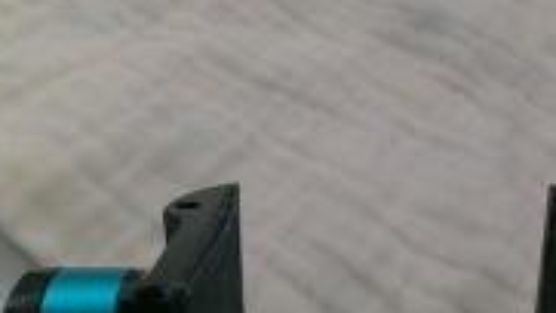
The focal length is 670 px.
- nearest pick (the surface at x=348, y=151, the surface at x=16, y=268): The surface at x=16, y=268
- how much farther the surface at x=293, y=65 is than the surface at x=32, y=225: 3.6 cm
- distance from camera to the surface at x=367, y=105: 16.7 cm
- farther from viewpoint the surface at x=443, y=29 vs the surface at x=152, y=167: The surface at x=443, y=29
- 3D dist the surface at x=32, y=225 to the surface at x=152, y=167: 2.8 cm
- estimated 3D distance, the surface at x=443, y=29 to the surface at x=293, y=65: 4.7 cm
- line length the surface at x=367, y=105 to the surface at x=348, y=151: 1.6 cm
